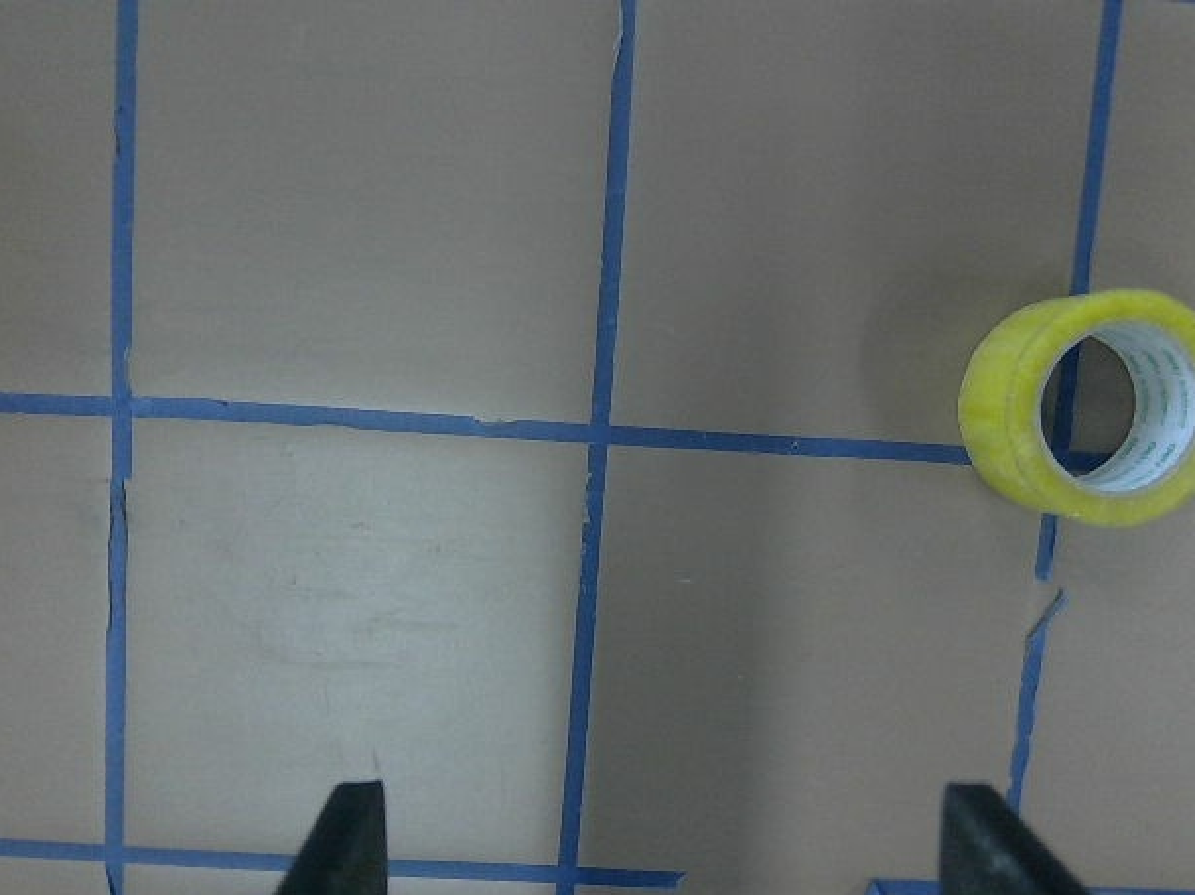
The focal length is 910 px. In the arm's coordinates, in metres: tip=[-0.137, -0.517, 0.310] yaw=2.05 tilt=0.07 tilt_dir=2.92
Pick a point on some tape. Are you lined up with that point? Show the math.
Tape: pixel (1160, 340)
Spot straight below the gripper: (588, 549)
Error right in the image ≈ 0.272 m
Error up in the image ≈ 0.100 m
Image right, in the arm's axes = (cos(yaw), sin(yaw)) = (cos(2.05), sin(2.05)) = (-0.461, 0.887)
Image up, in the arm's axes = (-sin(yaw), cos(yaw)) = (-0.887, -0.461)
Move = error right * image right + error up * image up = 0.272 * (-0.461, 0.887) + 0.100 * (-0.887, -0.461) = (-0.214, 0.195) m
New position = tip + move = (-0.137, -0.517) + (-0.214, 0.195) = (-0.351, -0.322) m
Length of the move = sqrt((-0.214)^2 + 0.195^2) = 0.290 m
Lined up (within 0.02 m)? 0.290 >= 0.02, so no
